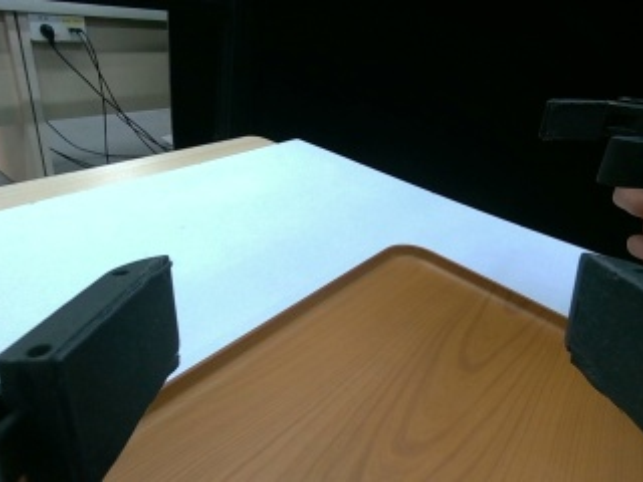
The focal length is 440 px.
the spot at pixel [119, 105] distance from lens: 147cm
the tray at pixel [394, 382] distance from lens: 29cm
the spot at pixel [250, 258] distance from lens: 41cm
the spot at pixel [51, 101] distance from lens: 128cm
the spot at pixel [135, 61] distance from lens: 146cm
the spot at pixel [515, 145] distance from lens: 89cm
